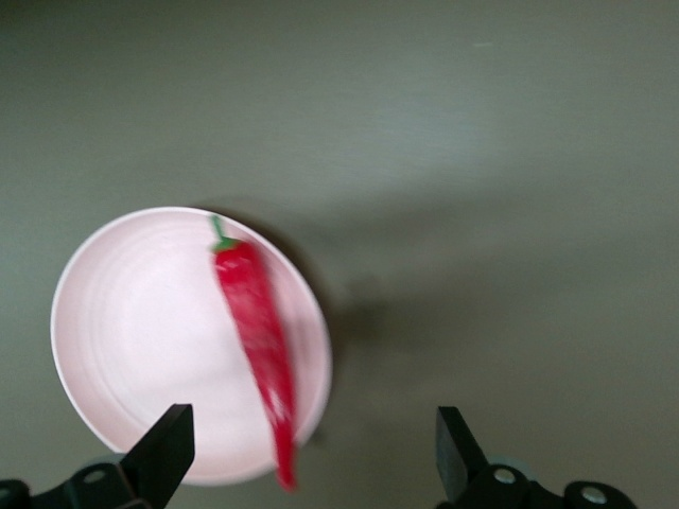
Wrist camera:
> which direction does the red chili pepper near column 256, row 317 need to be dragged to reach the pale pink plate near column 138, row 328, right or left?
left
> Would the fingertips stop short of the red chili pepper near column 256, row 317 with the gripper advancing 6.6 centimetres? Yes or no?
yes
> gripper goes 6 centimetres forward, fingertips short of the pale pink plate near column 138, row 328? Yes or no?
yes
